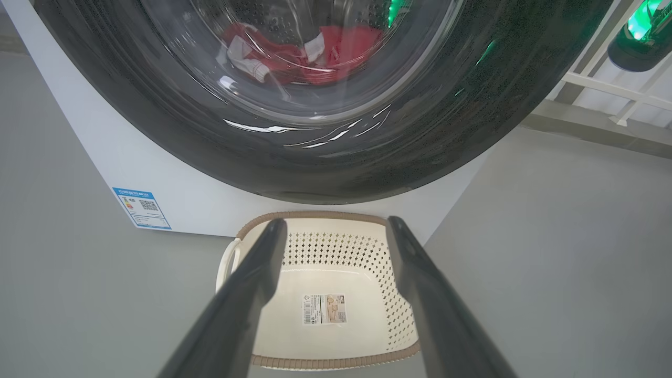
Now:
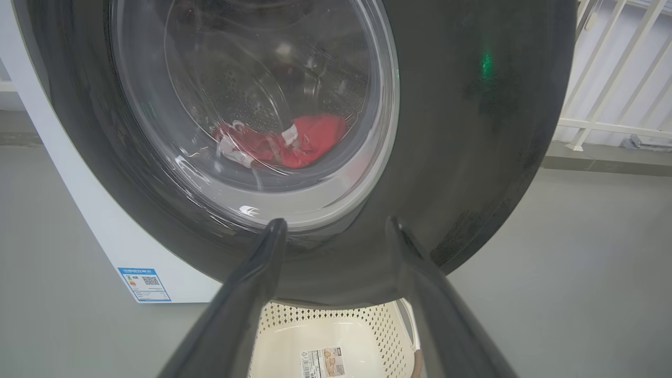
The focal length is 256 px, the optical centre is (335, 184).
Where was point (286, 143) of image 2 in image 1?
[309, 58]
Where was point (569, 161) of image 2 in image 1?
[609, 136]
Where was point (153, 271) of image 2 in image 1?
[151, 195]
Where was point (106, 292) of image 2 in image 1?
[104, 214]
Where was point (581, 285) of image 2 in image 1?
[601, 265]
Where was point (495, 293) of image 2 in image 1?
[511, 261]
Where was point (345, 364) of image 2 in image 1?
[347, 312]
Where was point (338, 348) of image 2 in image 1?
[341, 296]
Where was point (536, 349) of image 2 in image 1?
[545, 322]
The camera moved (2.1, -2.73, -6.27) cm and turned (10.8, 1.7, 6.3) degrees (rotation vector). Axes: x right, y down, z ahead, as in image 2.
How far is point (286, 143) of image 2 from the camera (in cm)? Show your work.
Same point in image 1: (309, 58)
Lens distortion: small
Corrected for the turn = (309, 58) rotated by (-10.8, -1.7, -6.3) degrees = (293, 117)
Shift in y = 117 − 143 = -26 px
Pixels from centre = 117 − 184 = -67 px
Depth = (focal length × move down − pixels from centre × move ahead) ÷ shift = (256 × (-2.73) − (-67) × (-6.27)) ÷ (-26) = (-698.88 − 420.09) ÷ (-26) = -1118.97 ÷ (-26) = 43.0 cm
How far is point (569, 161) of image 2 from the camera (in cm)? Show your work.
Same point in image 1: (609, 136)
Lens distortion: too large to triangulate
Depth ≈ 118.6 cm
